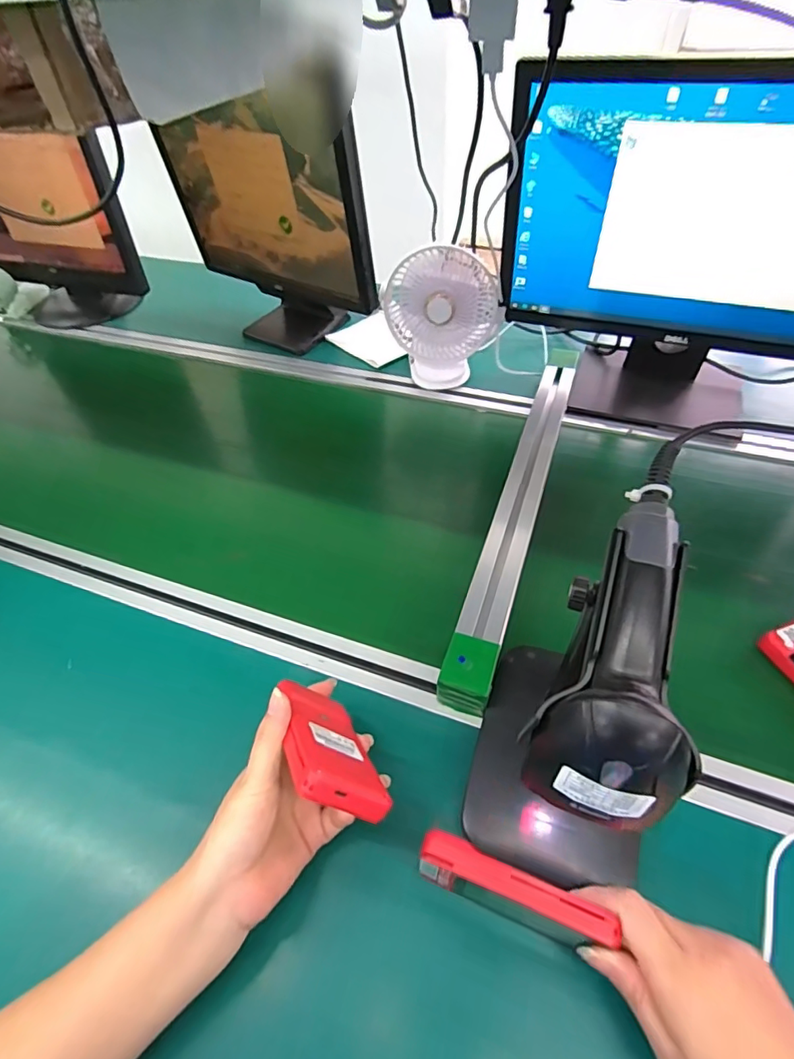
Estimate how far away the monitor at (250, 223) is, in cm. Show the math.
Opposite edges: (229, 100), (307, 352)
Actual span ≈ 41.1 cm
Span in pixels = √((307 - 229)² + (352 - 100)²) = 264 px
Focal length ≈ 510 px
Distance = focal length × actual span / span in pixels = 510 × 41.1 / 264 = 79.4 cm
